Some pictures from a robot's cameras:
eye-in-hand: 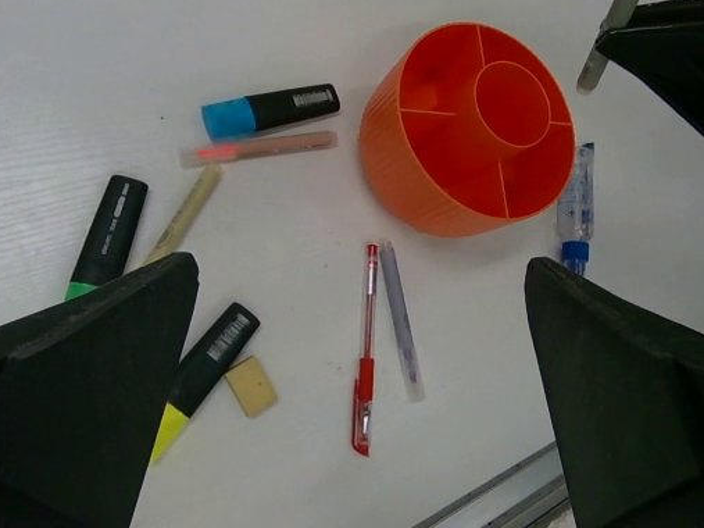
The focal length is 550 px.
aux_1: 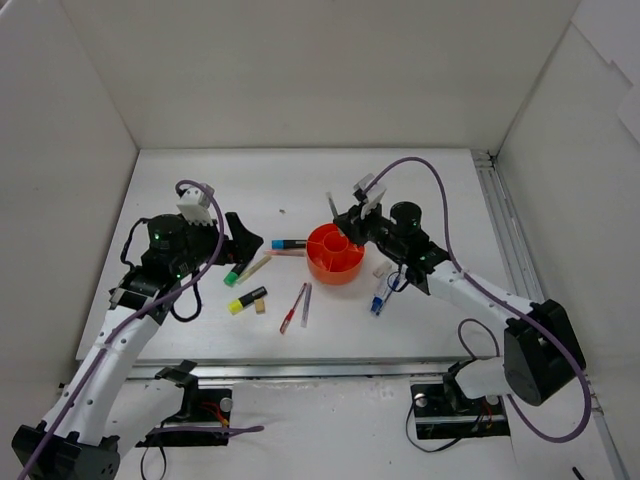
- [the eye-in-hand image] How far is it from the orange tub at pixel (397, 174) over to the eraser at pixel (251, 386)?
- 168 millimetres
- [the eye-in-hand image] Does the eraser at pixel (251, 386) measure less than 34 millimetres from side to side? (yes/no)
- yes
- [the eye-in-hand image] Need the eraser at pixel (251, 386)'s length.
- 35 millimetres
